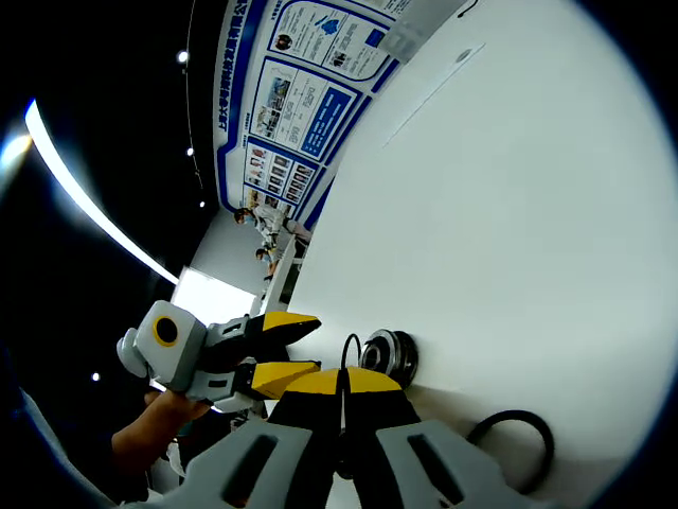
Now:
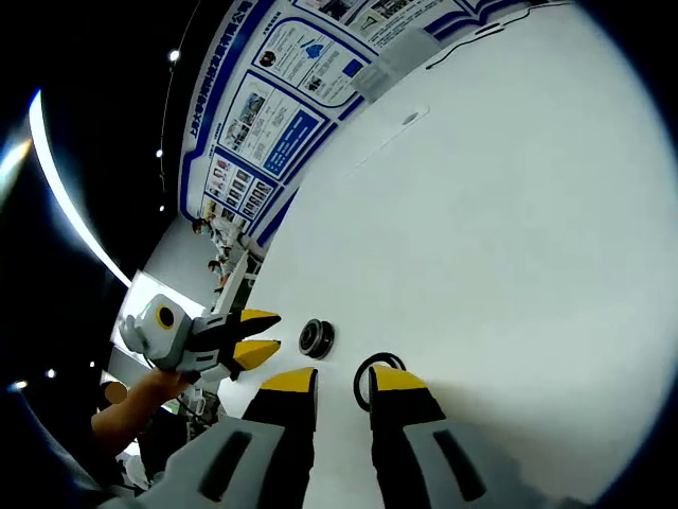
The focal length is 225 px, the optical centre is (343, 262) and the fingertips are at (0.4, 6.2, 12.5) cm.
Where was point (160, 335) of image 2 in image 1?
[161, 355]
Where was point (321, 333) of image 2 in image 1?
[398, 356]
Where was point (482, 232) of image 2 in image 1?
out of view
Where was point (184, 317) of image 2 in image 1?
[194, 327]
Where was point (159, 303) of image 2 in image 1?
[156, 315]
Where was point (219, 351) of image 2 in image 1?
[235, 375]
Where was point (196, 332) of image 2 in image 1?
[210, 345]
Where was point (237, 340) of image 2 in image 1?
[258, 361]
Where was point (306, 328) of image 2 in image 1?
[370, 345]
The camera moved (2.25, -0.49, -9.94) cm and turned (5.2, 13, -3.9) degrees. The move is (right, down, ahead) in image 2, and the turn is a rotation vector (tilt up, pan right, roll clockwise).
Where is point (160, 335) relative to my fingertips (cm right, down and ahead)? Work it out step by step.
Same point in image 1: (161, 355)
Lens distortion: too large to triangulate
Depth: about 17.1 cm
Right of the camera: about -19.5 cm
Down from the camera: about 7.7 cm
From the fingertips = (right, down, depth) - fingertips = (-19.5, 7.7, 17.1) - (0.4, 6.2, 12.5) = (-19.9, 1.5, 4.6) cm
Is that point where the fingertips would close? no
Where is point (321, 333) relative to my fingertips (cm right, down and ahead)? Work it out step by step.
Same point in image 1: (398, 356)
Lens distortion: small
Corrected for the turn = (398, 356) rotated by (-5.2, -13, 3.9) degrees = (340, 380)
Shift in y = 380 - 333 = 47 px
Pixels from centre = 380 - 262 = 118 px
Depth = (focal length * move down - pixels from centre * move ahead) / shift = (225 * (-0.49) - 118 * (-9.94)) / 47 = (-110.25 - (-1172.92)) / 47 = 1062.67 / 47 = 22.6 cm
Right of the camera: about -2.3 cm
Down from the camera: about 7.4 cm
From the fingertips = (right, down, depth) - fingertips = (-2.3, 7.4, 22.6) - (0.4, 6.2, 12.5) = (-2.7, 1.2, 10.1) cm
Is that point where the fingertips would close? no
